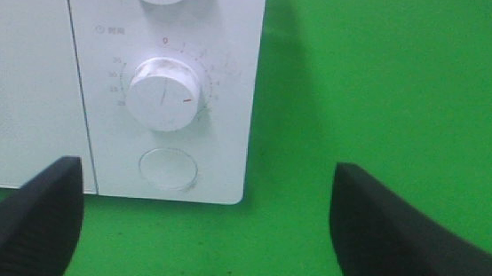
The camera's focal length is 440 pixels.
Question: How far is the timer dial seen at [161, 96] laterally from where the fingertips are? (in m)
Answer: That's 0.023 meters left.

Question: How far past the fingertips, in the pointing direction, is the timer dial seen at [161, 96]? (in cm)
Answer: About 9.9 centimeters.

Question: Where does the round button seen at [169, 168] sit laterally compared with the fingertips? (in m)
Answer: About 0.023 meters left.

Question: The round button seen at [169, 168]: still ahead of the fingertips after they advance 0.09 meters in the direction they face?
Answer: yep

